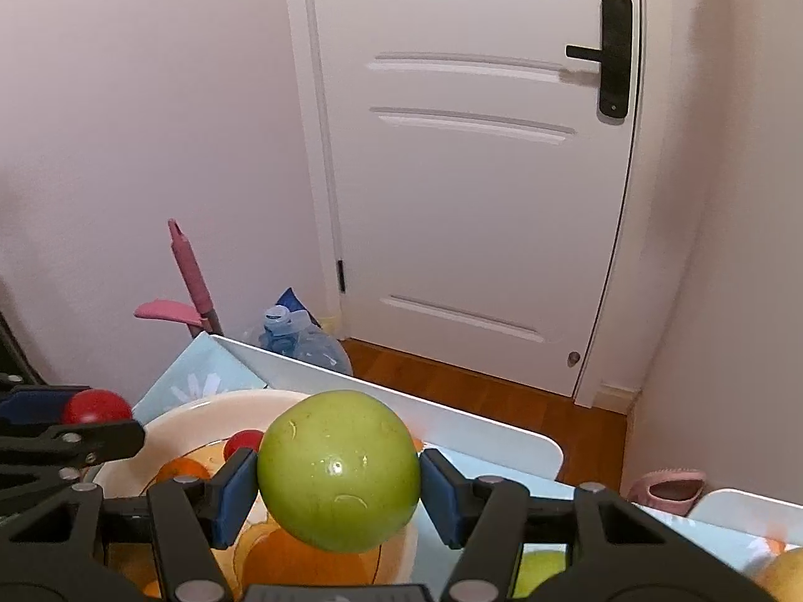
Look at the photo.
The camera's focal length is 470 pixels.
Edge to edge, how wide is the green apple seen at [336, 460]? Approximately 0.045 m.
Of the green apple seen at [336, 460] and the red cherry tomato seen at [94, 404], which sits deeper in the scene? The red cherry tomato.
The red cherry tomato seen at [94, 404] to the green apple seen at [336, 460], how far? Approximately 0.125 m.
